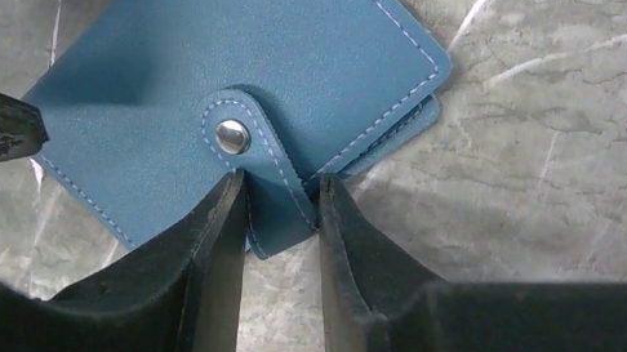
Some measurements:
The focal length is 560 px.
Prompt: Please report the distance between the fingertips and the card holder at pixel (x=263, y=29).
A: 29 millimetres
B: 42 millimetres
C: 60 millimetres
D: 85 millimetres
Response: B

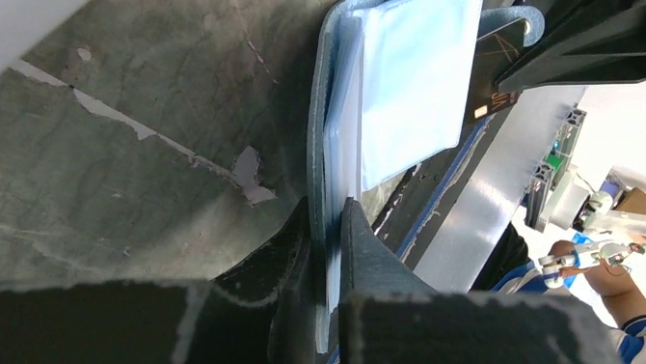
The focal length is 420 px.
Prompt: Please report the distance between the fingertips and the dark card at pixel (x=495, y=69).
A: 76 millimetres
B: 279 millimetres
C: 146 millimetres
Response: C

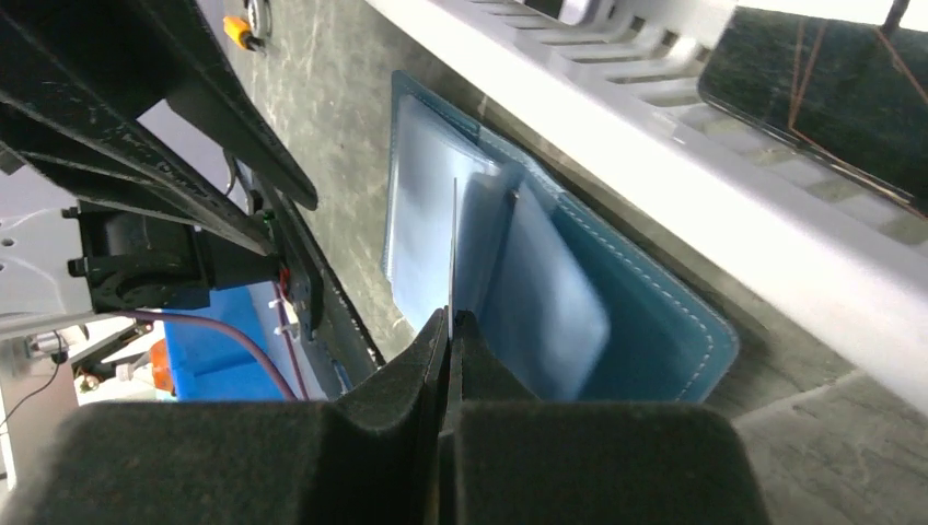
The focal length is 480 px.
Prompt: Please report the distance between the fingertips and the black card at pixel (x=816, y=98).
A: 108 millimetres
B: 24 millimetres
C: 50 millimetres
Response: A

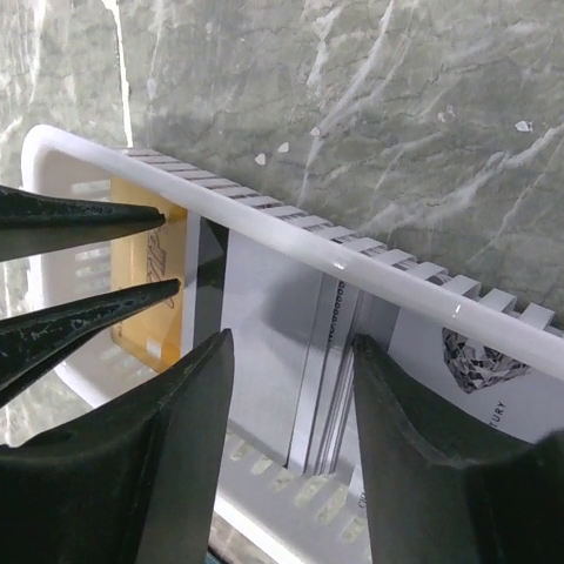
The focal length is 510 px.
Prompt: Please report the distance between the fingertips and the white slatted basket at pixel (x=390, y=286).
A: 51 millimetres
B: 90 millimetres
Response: A

